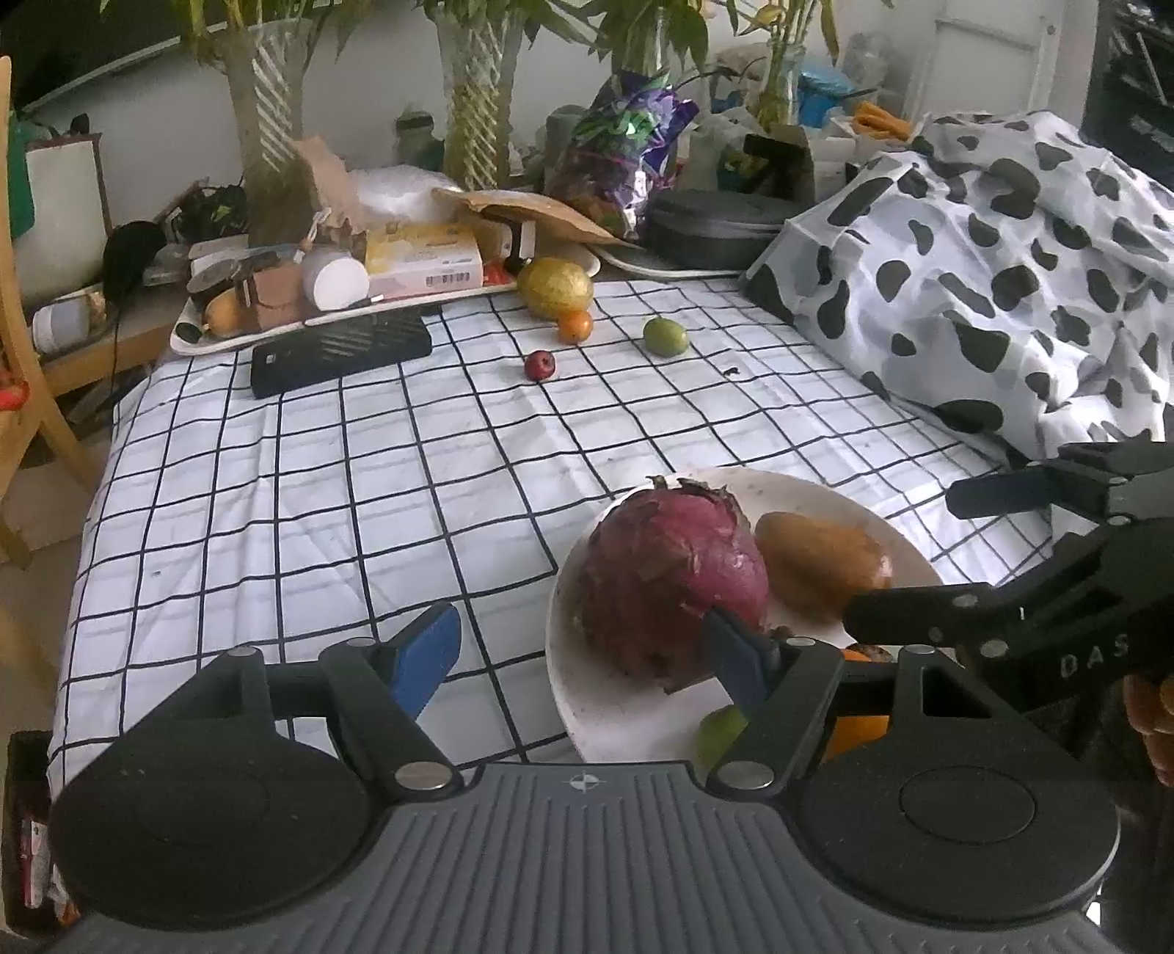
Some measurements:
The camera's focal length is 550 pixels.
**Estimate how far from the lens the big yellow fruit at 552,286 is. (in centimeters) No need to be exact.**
42 cm

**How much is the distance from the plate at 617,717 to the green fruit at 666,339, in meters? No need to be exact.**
0.30 m

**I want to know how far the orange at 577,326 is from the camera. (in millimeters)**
420 mm

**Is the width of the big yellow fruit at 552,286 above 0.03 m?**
yes

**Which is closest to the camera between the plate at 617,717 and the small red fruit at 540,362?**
the plate

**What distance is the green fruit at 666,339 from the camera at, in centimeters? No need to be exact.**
42 cm

